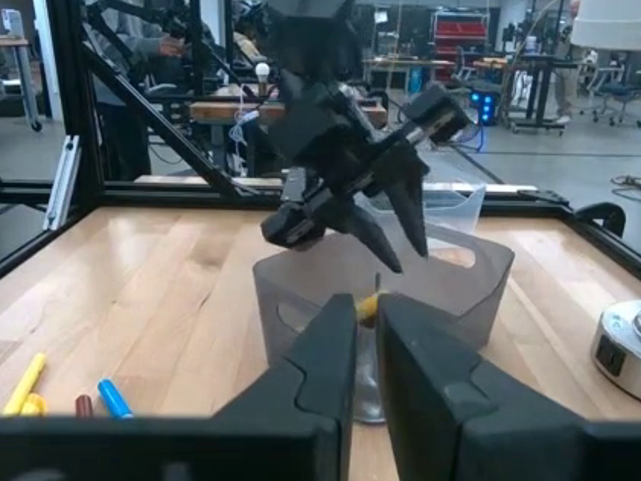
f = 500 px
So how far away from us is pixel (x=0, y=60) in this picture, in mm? 3626 mm
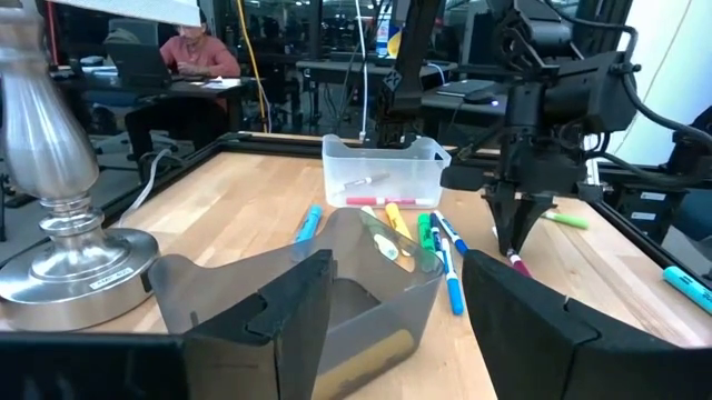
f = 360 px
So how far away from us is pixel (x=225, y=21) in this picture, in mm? 2888 mm
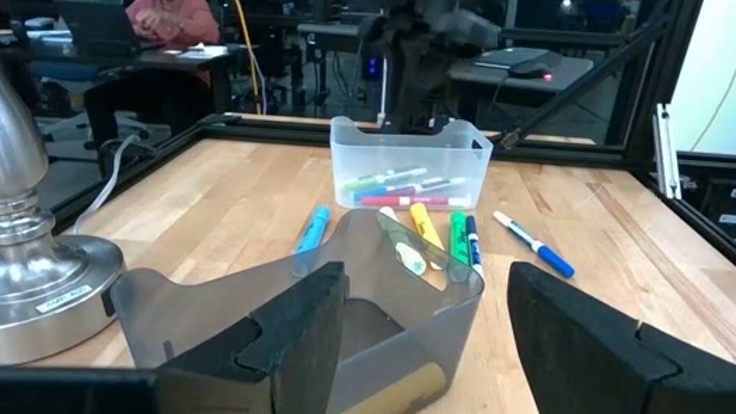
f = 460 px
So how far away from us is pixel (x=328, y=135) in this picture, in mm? 761 mm
